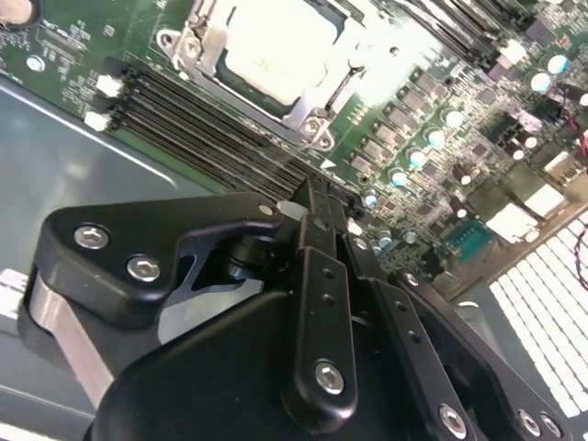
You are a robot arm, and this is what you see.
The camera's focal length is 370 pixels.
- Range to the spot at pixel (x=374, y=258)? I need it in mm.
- Roughly 119 mm.
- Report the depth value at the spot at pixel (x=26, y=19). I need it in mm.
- Depth: 167 mm.
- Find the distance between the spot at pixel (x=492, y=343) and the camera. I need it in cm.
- About 18.5 cm from the camera.
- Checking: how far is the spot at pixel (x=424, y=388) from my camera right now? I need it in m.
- 0.068 m, roughly.
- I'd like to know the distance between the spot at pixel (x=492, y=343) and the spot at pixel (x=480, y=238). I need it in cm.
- Straight line: 6.2 cm.
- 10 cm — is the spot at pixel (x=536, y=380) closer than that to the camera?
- no
